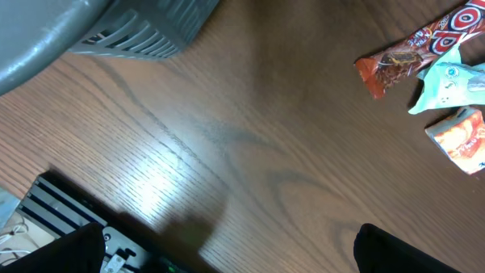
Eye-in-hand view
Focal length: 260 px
(1) On which side, left or right, of the fingers is the teal packet @ [453, 89]?
Solution: right
(2) How far does the TCP still need to travel forward to reach the level of the teal packet @ [453, 89]? In inches, please.
Solution: 8.3 inches
